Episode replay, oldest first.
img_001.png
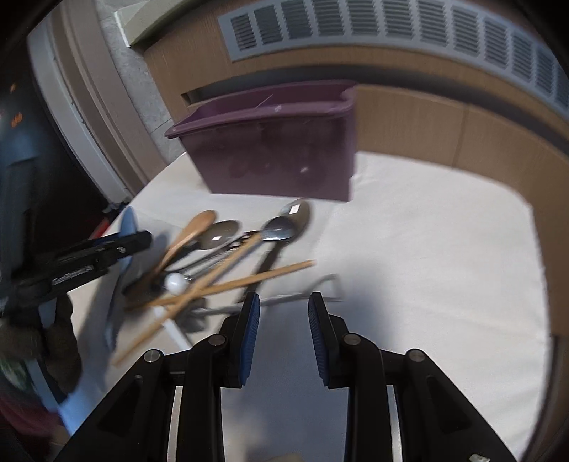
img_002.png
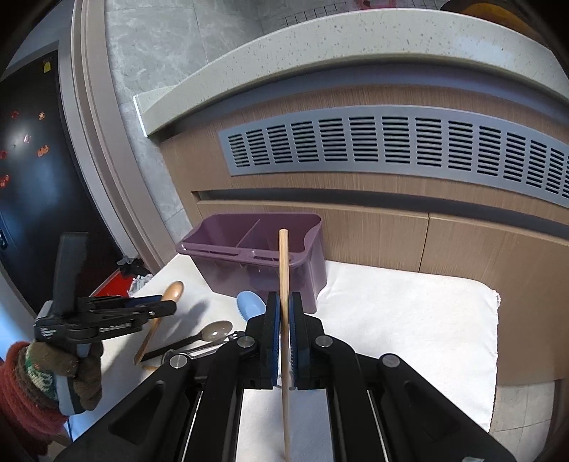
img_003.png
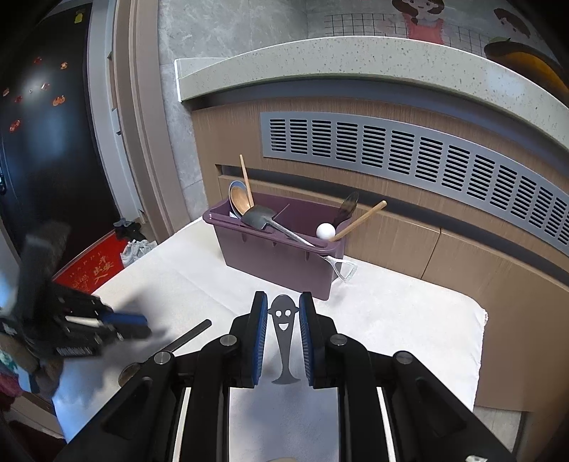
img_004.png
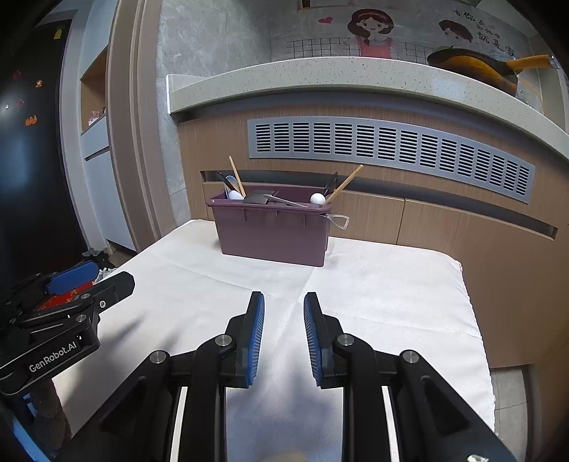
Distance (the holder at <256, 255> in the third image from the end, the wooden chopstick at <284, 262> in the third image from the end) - 9.8 cm
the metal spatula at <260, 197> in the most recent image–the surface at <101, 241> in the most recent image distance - 172.5 cm
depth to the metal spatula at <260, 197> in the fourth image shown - 30.4 cm
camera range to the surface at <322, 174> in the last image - 37.9 cm
